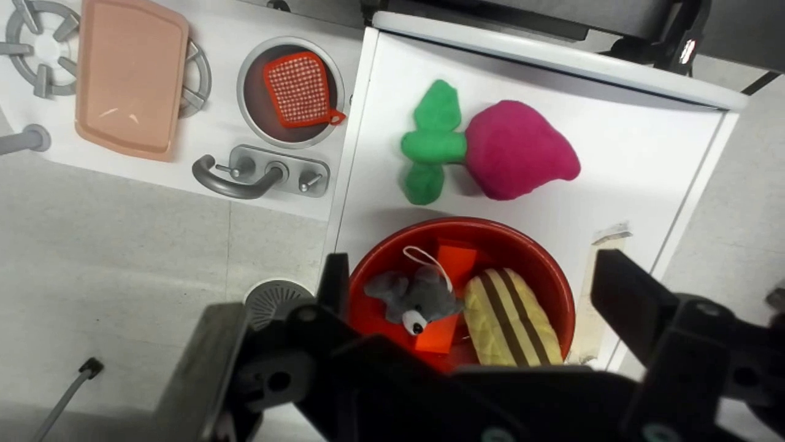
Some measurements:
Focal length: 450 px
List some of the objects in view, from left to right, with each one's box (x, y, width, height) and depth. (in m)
- gray toy faucet: [0, 125, 51, 30]; 0.710 m
- red bowl: [348, 217, 227, 156]; 0.310 m
- gray plush toy: [364, 266, 100, 69]; 0.305 m
- orange block: [415, 239, 62, 115]; 0.324 m
- yellow striped plush toy: [464, 269, 98, 98]; 0.296 m
- pink plush beet: [465, 101, 116, 99]; 0.272 m

